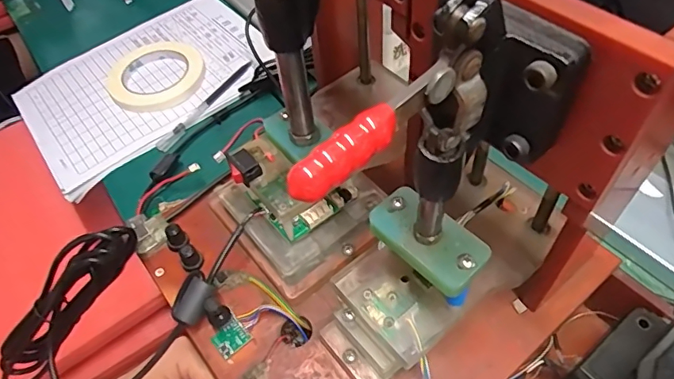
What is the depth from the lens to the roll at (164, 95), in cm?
58.9
